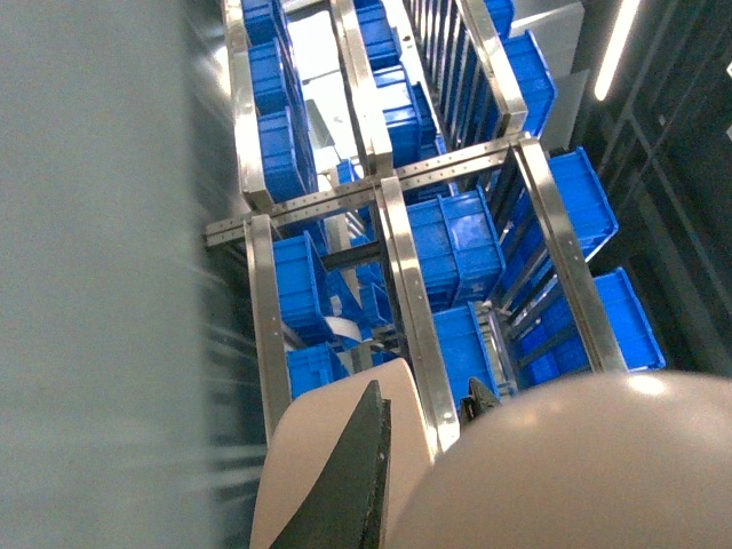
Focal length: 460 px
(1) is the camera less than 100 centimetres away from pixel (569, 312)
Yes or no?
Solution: no
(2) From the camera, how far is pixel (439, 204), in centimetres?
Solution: approx. 175.4 centimetres
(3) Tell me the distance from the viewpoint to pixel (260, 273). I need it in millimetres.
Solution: approx. 1746 millimetres
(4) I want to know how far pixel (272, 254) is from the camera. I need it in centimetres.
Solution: approx. 178.0 centimetres
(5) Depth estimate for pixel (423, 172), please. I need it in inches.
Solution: approx. 74.3 inches
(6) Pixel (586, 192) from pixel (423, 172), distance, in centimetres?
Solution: approx. 62.6 centimetres
